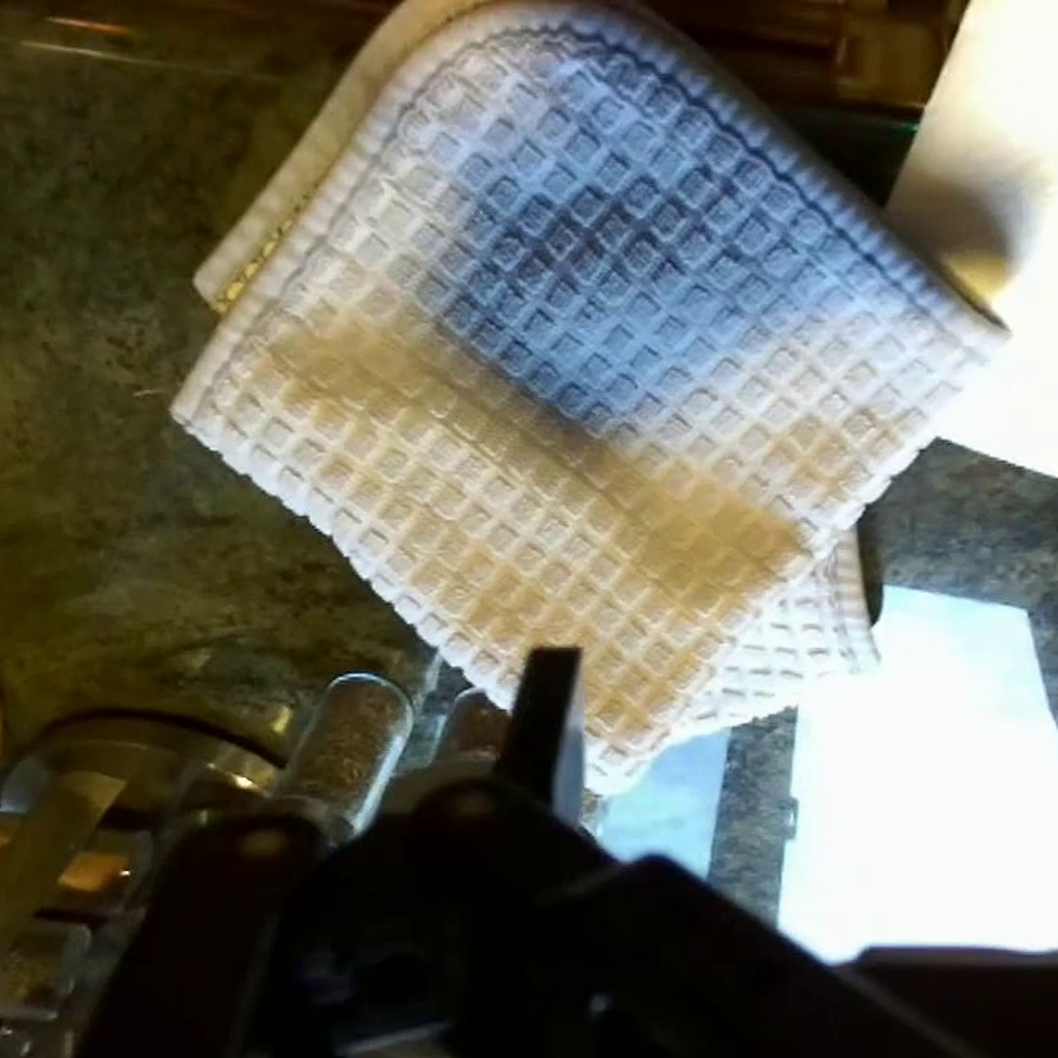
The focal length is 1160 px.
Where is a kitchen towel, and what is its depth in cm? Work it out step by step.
Position in the image: (593, 353)
Endpoints: (314, 125), (863, 611)
Apparent span = √((863 - 314)² + (611 - 125)²) = 733 px
True span ≈ 24.7 cm
Depth = focal length × true span / apparent span = 1160 × 24.7 / 733 = 39.1 cm
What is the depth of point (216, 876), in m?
0.10
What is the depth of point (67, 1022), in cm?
50.0
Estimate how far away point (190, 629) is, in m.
0.54
